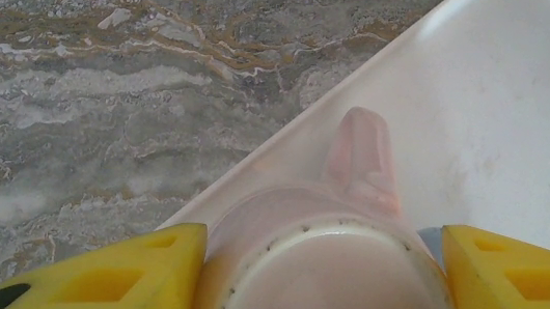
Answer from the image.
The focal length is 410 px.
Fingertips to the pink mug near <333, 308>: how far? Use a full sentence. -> Measured at the fingertips, my distance to the pink mug near <333, 308> is 14 mm.
